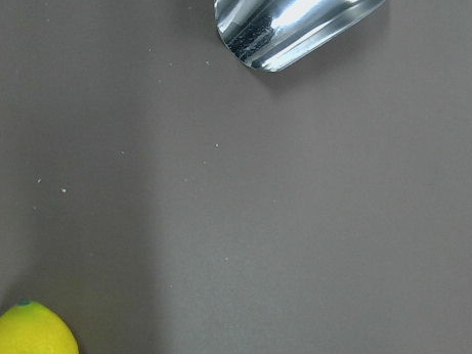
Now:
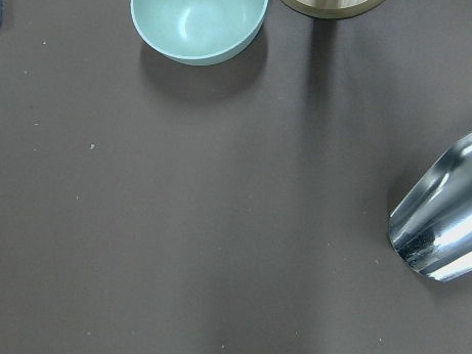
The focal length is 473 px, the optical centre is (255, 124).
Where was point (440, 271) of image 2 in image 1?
[276, 60]
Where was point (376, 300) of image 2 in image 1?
[209, 104]
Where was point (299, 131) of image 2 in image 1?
out of view
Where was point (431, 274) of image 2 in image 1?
[267, 66]
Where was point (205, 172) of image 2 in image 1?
out of view
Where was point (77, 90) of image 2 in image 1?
out of view
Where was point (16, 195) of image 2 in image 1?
out of view
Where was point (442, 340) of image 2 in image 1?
[282, 134]
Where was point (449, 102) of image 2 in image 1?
out of view
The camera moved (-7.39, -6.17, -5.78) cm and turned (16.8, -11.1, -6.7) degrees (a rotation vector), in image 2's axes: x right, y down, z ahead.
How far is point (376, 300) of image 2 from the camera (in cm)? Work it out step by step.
In image 1: (209, 104)
Lens distortion: small
Without the rotation = (209, 104) rotated by (-16.8, 11.1, 6.7) degrees = (296, 245)
Disparity in x = 296 - 376 = -80 px
Pixels from centre = 296 - 255 = 41 px
Depth = (focal length * move right - pixels from centre * move ahead) / disparity = (473 * (-7.39) - 41 * (-5.78)) / (-80) = (-3495.47 - (-236.98)) / (-80) = -3258.49 / (-80) = 40.7 cm
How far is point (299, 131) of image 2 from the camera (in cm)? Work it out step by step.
In image 1: out of view, so can't triangulate
Depth ≈ 46.1 cm
